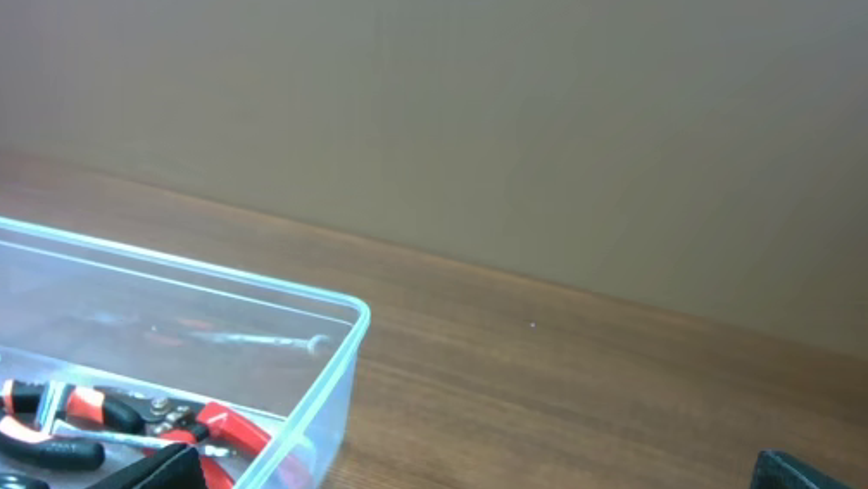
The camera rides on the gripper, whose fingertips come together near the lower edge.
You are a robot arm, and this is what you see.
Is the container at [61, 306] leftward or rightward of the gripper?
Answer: left
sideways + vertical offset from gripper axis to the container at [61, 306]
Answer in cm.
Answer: left: 28.4 centimeters and down: 10.9 centimeters
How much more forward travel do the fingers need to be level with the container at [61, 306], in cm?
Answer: 25.9 centimeters
